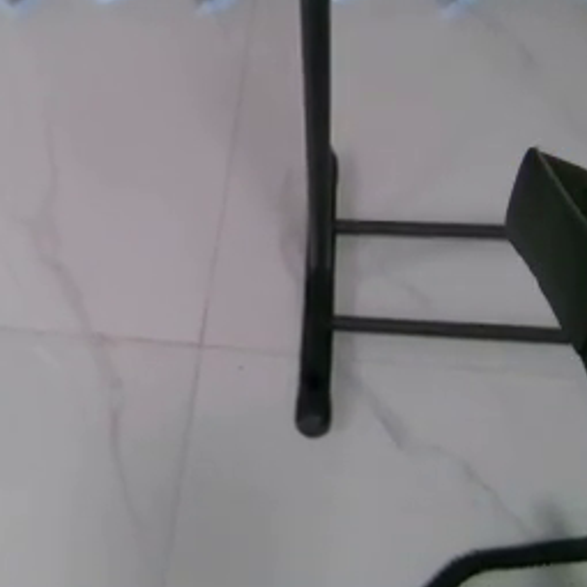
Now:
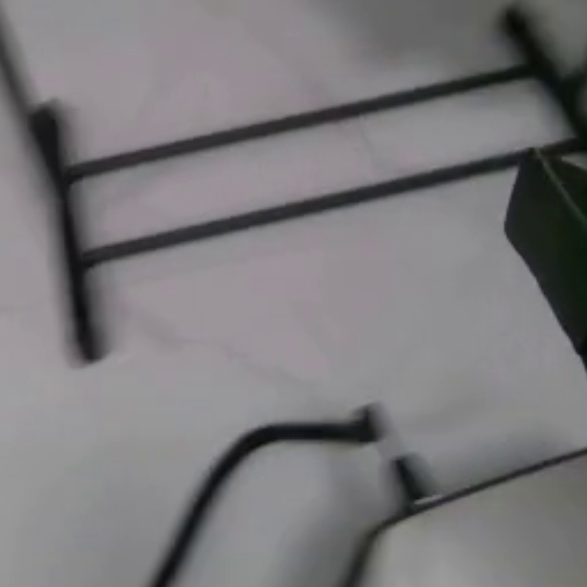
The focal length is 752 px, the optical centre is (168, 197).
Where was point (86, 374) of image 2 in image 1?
[308, 447]
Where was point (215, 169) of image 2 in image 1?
[490, 266]
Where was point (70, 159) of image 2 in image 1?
[338, 213]
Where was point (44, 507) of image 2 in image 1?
[236, 574]
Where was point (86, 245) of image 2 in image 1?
[337, 309]
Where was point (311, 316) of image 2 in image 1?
[572, 466]
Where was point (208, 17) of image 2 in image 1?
[515, 95]
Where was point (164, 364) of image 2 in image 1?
[392, 466]
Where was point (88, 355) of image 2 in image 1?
[314, 430]
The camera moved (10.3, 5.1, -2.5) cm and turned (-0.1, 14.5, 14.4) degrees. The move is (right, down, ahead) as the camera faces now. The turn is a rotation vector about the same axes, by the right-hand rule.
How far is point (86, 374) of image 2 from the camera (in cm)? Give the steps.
In image 1: (308, 447)
Lens distortion: small
Without the rotation = (308, 447) rotated by (0.1, -14.5, -14.4) degrees = (174, 421)
Shift in x = 174 - 86 = 88 px
Pixels from centre = 174 - 168 = 6 px
Depth = (focal length * move right - pixels from centre * move ahead) / shift = (752 * 10.3 - 6 * (-2.5)) / 88 = (7745.6 - (-15)) / 88 = 7760.6 / 88 = 88.2 cm
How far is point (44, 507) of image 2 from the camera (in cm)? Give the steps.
In image 1: (236, 574)
Lens distortion: small
Without the rotation = (236, 574) rotated by (0.1, -14.5, -14.4) degrees = (138, 565)
Shift in x = 138 - 44 = 94 px
Pixels from centre = 138 - 168 = -30 px
Depth = (focal length * move right - pixels from centre * move ahead) / shift = (752 * 10.3 - (-30) * (-2.5)) / 94 = (7745.6 - 75) / 94 = 7670.6 / 94 = 81.6 cm
